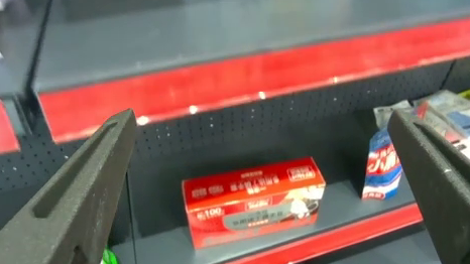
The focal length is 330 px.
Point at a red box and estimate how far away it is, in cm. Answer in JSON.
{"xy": [250, 203], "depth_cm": 54.8}
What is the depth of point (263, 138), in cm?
83.2
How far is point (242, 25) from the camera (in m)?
0.341
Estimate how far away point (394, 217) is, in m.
0.672
